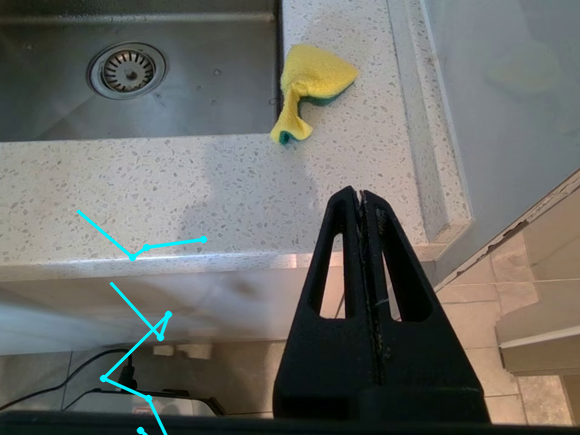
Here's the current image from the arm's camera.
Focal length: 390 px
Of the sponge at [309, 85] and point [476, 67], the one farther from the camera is the sponge at [309, 85].
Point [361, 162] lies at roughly 312mm from the camera.
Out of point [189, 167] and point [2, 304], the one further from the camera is point [2, 304].
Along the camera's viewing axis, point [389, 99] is 335mm out.
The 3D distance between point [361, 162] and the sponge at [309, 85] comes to 76mm.
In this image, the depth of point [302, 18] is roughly 378mm.
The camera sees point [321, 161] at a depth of 313mm.
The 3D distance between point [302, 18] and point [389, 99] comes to 126mm.
